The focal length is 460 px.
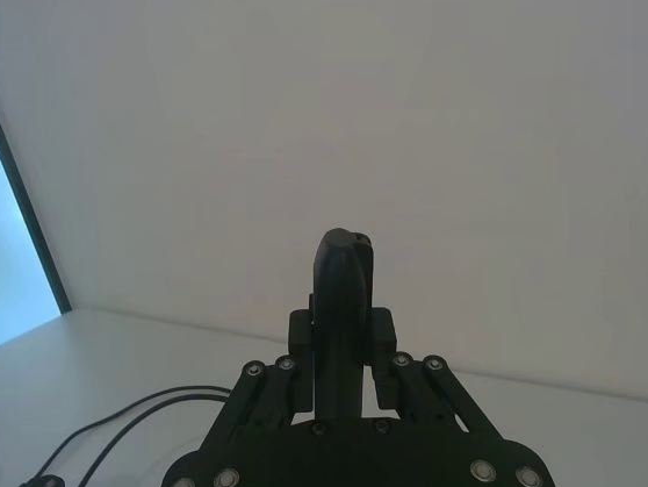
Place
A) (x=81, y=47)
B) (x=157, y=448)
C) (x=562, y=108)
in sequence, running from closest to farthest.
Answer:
(x=562, y=108) < (x=157, y=448) < (x=81, y=47)

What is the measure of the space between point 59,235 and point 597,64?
90.3 centimetres

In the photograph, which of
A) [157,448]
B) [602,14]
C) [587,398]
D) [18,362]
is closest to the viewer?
[602,14]

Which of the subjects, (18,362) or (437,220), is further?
(18,362)

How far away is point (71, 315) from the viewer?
2.847ft

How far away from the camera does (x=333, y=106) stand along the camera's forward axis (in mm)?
488

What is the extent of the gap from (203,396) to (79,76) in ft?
1.63

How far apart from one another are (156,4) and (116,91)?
0.15 metres

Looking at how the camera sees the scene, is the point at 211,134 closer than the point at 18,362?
Yes

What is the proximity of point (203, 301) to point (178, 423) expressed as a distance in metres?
0.24

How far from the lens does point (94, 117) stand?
68.7cm

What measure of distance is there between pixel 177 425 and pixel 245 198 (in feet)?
0.94

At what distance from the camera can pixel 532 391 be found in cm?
47.2

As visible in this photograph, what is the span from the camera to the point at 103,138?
695mm

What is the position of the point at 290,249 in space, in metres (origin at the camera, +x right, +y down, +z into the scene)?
(-0.043, 0.008, 0.597)

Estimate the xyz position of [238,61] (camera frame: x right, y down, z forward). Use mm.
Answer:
(-99, -211, 524)

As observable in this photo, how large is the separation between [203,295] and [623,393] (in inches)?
22.29

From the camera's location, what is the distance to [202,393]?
57.5 centimetres

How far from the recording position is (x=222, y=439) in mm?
116

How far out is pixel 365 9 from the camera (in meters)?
0.43

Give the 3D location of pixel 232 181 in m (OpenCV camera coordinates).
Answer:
(-0.120, -0.081, 0.601)

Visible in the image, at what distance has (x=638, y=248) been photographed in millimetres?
397

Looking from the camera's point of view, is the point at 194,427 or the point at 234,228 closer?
the point at 194,427
